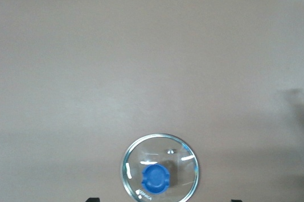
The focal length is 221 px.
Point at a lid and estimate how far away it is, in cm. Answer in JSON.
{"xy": [161, 172], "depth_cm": 43.9}
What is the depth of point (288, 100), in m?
0.46
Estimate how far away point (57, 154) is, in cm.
50.8
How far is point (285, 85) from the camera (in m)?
0.46
